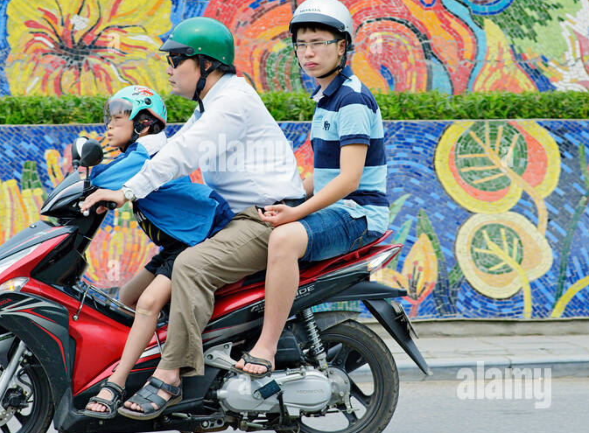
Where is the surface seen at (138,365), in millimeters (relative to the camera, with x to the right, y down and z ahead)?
(-669, 639, 5848)

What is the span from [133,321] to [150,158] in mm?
740

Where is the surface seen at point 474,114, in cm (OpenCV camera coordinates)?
(131, -75, 998)

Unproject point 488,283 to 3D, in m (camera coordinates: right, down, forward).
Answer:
(1.38, 0.48, 9.79)

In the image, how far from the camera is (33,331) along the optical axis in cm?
575

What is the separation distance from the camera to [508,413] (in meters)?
7.29

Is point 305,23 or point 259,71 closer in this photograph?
point 305,23

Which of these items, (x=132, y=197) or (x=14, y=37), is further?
(x=14, y=37)

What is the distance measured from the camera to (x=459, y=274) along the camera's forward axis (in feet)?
32.1

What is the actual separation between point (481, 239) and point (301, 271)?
4054 millimetres

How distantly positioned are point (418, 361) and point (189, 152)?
1.48 m

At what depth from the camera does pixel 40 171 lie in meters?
9.56

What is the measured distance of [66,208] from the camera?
18.5 ft

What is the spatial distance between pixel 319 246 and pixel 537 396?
2.46 metres

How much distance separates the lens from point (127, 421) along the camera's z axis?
228 inches

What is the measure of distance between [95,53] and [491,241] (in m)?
3.36

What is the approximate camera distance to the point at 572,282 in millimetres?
9866

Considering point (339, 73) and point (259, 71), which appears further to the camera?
point (259, 71)

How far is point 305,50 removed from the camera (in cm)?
601

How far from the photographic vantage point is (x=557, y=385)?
8.26 m

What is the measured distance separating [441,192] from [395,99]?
0.82 meters
